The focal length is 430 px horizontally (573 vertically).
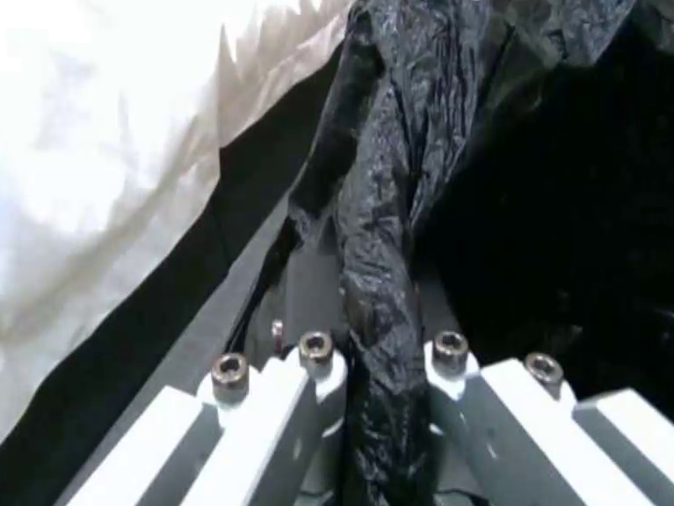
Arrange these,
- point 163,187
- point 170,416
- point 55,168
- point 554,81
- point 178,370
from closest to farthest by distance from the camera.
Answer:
point 170,416 < point 554,81 < point 55,168 < point 163,187 < point 178,370

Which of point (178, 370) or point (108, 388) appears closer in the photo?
point (108, 388)

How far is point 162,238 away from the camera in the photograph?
1.166 feet

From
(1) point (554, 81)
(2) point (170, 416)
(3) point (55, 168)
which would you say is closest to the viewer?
(2) point (170, 416)

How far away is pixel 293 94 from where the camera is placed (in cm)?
61.1

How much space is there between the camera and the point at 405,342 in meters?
0.095

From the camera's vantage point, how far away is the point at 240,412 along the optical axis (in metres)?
0.077

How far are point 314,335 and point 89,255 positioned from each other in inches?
10.31

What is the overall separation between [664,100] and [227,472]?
6.53 inches

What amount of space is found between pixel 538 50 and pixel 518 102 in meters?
0.012

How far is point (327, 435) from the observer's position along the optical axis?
0.304ft

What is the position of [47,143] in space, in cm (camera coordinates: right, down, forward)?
(-18.0, -5.1, 25.3)

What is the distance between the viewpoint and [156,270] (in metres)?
0.401

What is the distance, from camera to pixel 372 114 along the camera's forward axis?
0.116m

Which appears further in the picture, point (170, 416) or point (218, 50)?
point (218, 50)

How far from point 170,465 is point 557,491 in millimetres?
62

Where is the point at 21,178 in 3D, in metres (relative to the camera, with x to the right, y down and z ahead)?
(-0.189, -0.033, 0.243)

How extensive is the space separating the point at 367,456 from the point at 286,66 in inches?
19.10

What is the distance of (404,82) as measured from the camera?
0.116 m

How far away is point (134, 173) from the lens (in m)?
0.310

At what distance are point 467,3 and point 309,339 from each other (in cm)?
8.3

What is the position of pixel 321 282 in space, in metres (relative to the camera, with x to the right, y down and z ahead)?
(-0.004, 0.006, 0.110)

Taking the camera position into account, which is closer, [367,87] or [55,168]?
[367,87]
